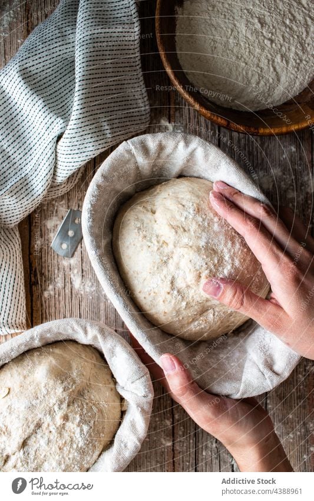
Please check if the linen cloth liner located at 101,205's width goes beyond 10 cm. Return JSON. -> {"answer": true}
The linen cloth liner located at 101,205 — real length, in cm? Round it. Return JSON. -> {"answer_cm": 25}
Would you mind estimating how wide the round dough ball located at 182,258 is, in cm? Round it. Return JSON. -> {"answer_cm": 14}
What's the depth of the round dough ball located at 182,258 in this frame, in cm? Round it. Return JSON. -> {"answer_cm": 56}
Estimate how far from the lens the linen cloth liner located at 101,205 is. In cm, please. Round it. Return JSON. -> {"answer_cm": 58}
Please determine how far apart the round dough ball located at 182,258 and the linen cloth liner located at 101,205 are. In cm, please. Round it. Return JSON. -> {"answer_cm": 9}
